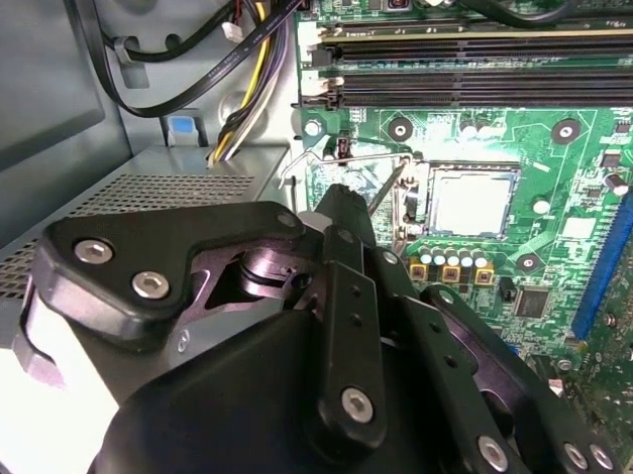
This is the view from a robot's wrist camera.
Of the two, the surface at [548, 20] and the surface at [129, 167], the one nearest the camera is the surface at [548, 20].
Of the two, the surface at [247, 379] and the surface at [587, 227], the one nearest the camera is the surface at [247, 379].
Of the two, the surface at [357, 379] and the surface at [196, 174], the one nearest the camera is the surface at [357, 379].
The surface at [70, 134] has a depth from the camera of 8in.
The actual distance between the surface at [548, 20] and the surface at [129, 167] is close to 8in.
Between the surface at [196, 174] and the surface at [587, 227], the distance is 8in.
